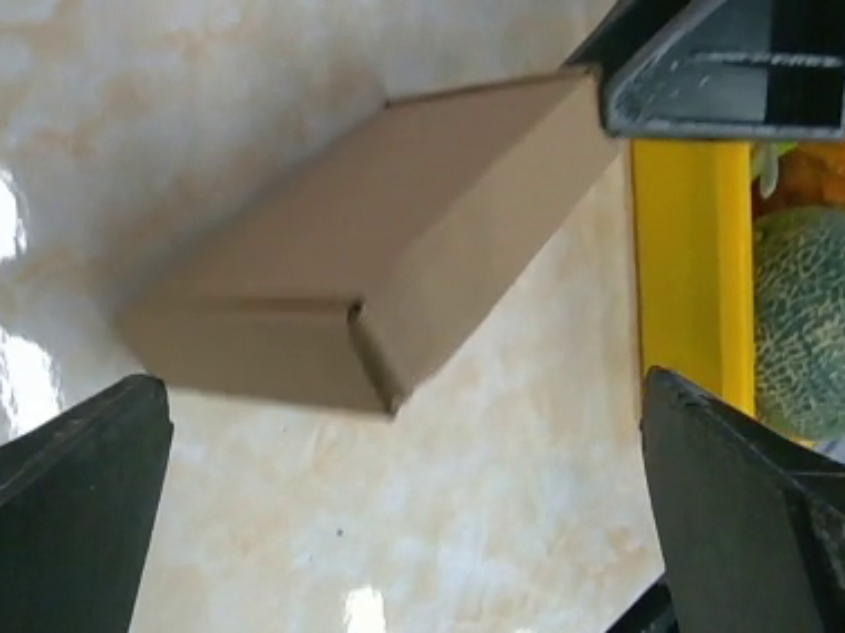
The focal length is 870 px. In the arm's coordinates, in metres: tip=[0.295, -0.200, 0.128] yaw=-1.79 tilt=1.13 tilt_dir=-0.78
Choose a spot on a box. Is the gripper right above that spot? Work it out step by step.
Box: pixel (342, 290)
Spot straight below the gripper: (76, 357)
Error right in the image ≈ 0.017 m
Error up in the image ≈ 0.017 m
Image right, in the arm's axes = (cos(yaw), sin(yaw)) = (cos(-1.79), sin(-1.79)) = (-0.217, -0.976)
Image up, in the arm's axes = (-sin(yaw), cos(yaw)) = (0.976, -0.217)
Move = error right · image right + error up · image up = 0.017 · (-0.217, -0.976) + 0.017 · (0.976, -0.217) = (0.013, -0.020) m
Goal = tip + move = (0.295, -0.200) + (0.013, -0.020) = (0.308, -0.220) m
Length of the move = √(0.013² + (-0.020)²) = 0.024 m
Lined up (within 0.02 m)? 0.024 ≥ 0.02, so no
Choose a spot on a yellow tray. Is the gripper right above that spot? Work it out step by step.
Yellow tray: pixel (687, 181)
Spot straight below the gripper: (76, 357)
Error right in the image ≈ 0.291 m
Error up in the image ≈ 0.066 m
Image right, in the arm's axes = (cos(yaw), sin(yaw)) = (cos(-1.79), sin(-1.79)) = (-0.217, -0.976)
Image up, in the arm's axes = (-sin(yaw), cos(yaw)) = (0.976, -0.217)
Move = error right · image right + error up · image up = 0.291 · (-0.217, -0.976) + 0.066 · (0.976, -0.217) = (0.001, -0.298) m
Goal = tip + move = (0.295, -0.200) + (0.001, -0.298) = (0.296, -0.498) m
Length of the move = √(0.001² + (-0.298)²) = 0.298 m
Lined up (within 0.02 m)? 0.298 ≥ 0.02, so no
